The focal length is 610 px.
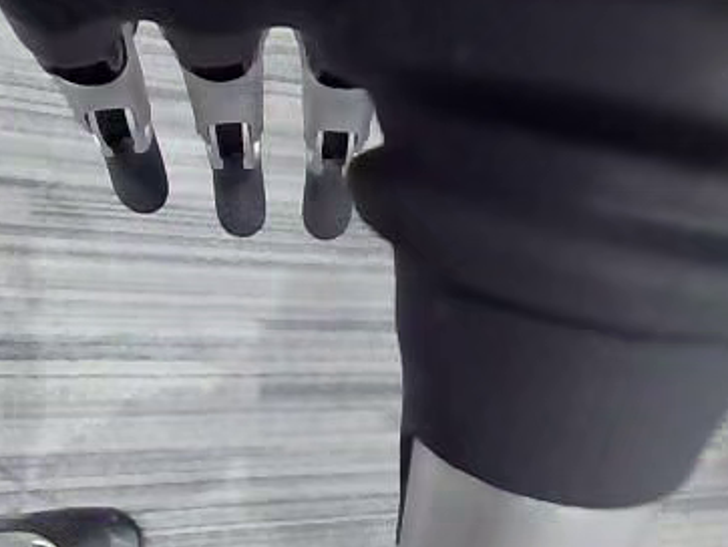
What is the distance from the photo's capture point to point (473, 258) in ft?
0.207

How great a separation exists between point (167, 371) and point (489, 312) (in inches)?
22.71

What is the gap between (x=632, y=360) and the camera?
6.3 cm

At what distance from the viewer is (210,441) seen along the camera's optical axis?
0.593m

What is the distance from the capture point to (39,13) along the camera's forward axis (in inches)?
3.35

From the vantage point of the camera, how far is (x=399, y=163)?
0.066 metres

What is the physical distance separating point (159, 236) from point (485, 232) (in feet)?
1.993

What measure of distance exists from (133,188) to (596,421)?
14.7 cm

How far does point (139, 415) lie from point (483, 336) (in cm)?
57.3

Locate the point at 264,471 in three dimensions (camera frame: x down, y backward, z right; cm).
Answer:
(20.1, -60.4, -10.1)

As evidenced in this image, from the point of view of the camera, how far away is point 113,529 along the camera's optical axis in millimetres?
532

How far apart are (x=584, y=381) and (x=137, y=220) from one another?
24.25 inches

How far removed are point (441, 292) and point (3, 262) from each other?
60.9 cm

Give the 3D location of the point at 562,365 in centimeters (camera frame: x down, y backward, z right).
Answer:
(1.0, -6.4, 2.1)

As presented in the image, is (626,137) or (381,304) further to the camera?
(381,304)

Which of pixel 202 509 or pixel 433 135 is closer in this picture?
pixel 433 135

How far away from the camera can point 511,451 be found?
0.229ft

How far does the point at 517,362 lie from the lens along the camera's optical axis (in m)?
0.066

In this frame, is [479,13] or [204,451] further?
[204,451]

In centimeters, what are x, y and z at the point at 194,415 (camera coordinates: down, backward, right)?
(14.1, -59.3, -16.9)

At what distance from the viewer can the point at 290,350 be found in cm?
64.4
